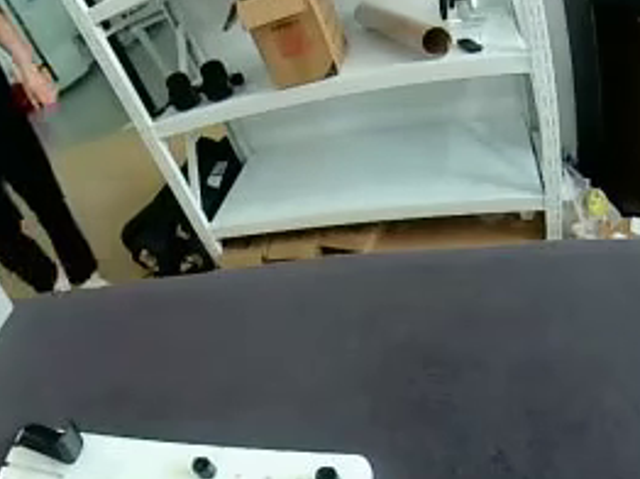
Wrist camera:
Can you tell how far the spot at pixel <289, 145> is from the camera? Report lengths in meters. Leave out the unit.
=> 2.04
What's the depth of the spot at pixel <555, 211> in this frame? Report lengths in meters. Leave out the unit.
=> 1.37
Camera distance of the spot at pixel <157, 257>? Report lengths in meters. Leave out the unit.
=> 1.75
How far from the camera would you say the spot at pixel <335, 299> is? Report lengths in meters. Leave out the unit.
=> 0.39
Which is the more faraway one, the spot at pixel <106, 128> or the spot at pixel <348, 155>?
=> spot at pixel <106, 128>
How far from the spot at pixel <106, 128> is the spot at pixel <348, 155>? Report lengths in meters. Leave out the unit.
=> 2.65
Find the distance between the spot at pixel <426, 140> and the camera. Report lengths in meters. Leave out the unit.
=> 1.78
